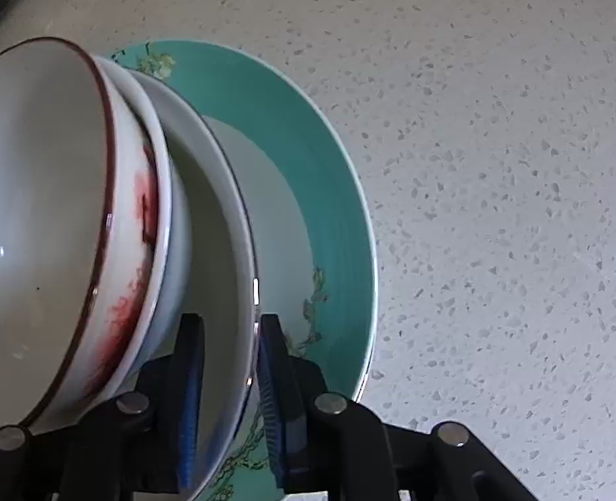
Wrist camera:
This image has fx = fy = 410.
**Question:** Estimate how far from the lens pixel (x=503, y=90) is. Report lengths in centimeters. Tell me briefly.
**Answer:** That's 14.8 cm.

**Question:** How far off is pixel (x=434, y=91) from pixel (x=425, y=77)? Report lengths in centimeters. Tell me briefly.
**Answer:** They're about 0.8 cm apart.

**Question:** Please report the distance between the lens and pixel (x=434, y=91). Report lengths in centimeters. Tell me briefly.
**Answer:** 15.6 cm, roughly.

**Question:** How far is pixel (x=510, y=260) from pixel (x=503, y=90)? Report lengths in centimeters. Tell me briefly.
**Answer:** ~6.9 cm

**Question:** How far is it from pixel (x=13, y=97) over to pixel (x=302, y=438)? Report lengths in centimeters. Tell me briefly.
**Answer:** Roughly 14.0 cm in a straight line.

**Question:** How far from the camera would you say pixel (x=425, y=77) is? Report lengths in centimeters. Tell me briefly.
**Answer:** Somewhere near 15.8 cm.

